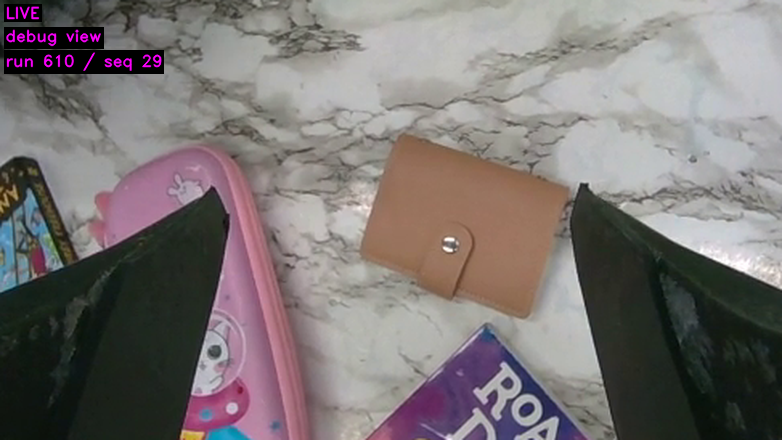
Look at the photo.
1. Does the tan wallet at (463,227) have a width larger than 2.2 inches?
yep
